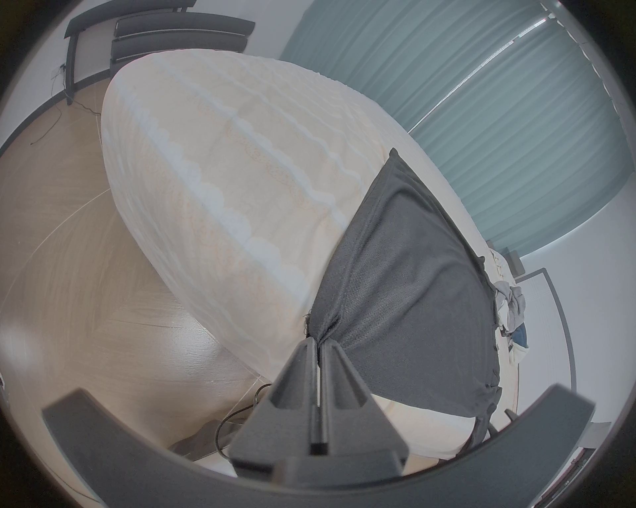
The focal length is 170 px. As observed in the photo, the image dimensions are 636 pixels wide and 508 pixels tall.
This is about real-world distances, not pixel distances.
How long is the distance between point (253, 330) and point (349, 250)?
0.10 metres

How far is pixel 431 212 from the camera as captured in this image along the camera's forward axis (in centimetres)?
30.7

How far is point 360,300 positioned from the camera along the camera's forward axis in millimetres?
134

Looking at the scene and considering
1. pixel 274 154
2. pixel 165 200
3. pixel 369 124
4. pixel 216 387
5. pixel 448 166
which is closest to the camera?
pixel 165 200

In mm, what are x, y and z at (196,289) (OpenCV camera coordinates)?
(-104, 30, 128)

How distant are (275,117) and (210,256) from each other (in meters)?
0.18

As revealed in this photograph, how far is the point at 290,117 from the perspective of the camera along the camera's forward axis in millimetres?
188

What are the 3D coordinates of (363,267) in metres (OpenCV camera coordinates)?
(0.040, 0.011, 0.149)

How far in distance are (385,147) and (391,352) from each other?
1.354ft

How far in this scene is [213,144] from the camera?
0.374 ft

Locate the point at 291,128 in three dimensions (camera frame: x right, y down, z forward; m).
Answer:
(-0.030, -0.151, 0.176)

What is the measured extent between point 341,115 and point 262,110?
216 mm

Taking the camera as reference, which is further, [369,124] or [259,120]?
[369,124]

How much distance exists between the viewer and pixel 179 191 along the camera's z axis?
0.322 ft

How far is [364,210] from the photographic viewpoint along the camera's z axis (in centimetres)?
17.9

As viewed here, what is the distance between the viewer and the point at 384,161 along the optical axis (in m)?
0.30

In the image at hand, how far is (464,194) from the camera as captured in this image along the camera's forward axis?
122.1 centimetres

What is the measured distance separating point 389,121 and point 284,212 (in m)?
0.94

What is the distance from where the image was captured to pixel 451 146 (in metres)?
1.06

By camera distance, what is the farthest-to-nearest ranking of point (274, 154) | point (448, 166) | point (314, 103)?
point (448, 166), point (314, 103), point (274, 154)

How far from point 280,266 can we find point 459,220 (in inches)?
27.30

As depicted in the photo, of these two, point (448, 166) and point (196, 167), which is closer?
point (196, 167)
